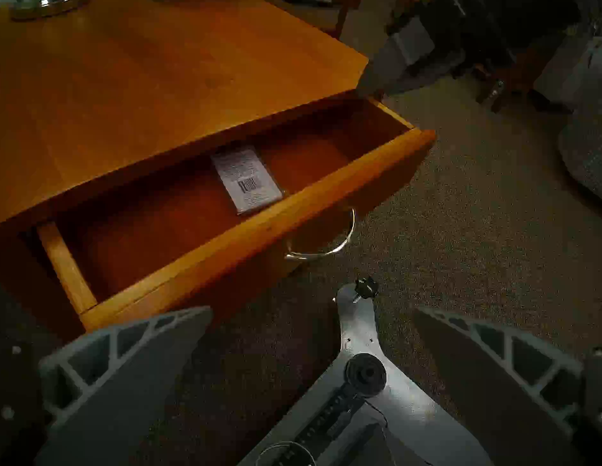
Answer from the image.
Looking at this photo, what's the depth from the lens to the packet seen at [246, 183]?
Roughly 374 mm.

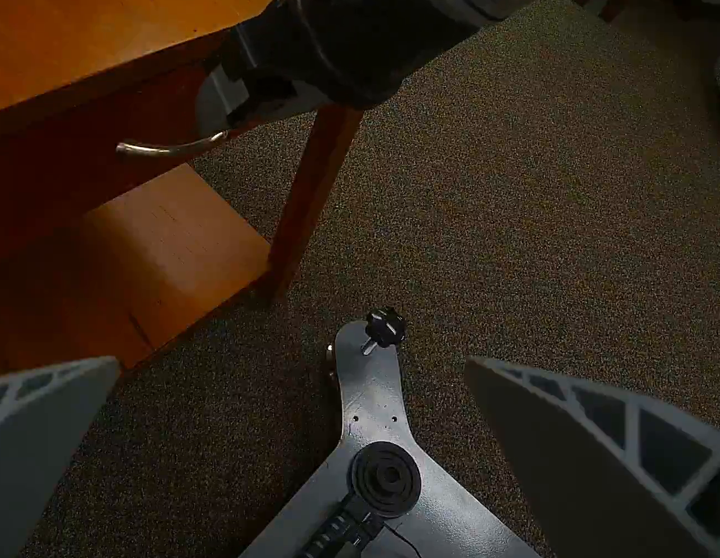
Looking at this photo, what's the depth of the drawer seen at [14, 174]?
Roughly 261 mm.

